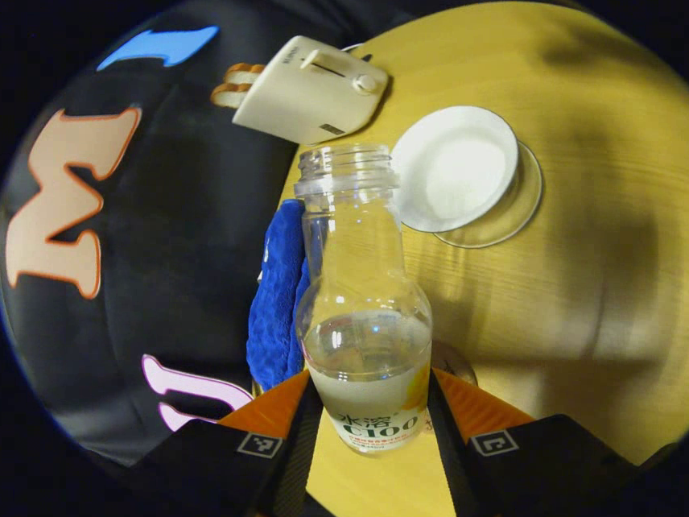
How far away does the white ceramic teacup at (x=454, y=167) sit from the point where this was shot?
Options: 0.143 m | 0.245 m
0.143 m
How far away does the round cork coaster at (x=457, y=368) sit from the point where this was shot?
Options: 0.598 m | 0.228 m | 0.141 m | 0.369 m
0.141 m
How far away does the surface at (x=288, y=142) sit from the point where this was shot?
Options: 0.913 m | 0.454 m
0.454 m
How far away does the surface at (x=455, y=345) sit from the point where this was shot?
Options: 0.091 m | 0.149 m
0.149 m
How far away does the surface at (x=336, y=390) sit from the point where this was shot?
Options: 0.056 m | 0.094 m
0.094 m
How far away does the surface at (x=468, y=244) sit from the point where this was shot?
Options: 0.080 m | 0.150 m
0.150 m
